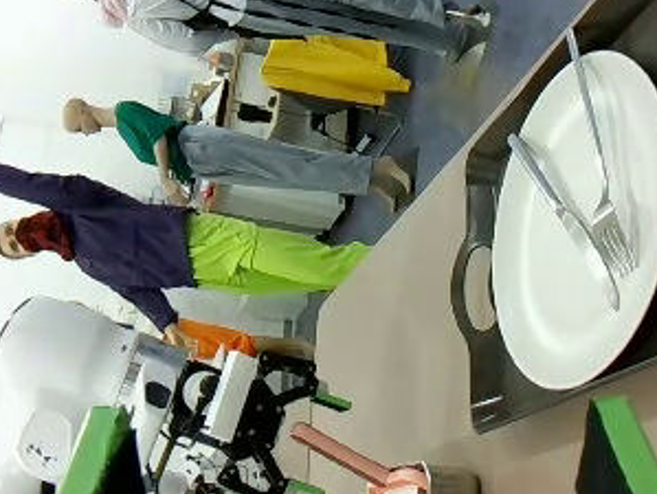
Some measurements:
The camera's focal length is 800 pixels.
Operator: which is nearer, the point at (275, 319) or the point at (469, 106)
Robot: point at (469, 106)
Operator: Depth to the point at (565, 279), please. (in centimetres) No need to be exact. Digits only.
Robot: 60
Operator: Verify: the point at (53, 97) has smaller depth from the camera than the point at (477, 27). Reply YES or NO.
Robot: NO.
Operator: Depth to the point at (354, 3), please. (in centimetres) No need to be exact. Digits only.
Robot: 258
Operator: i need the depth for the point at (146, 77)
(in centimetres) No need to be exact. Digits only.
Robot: 493
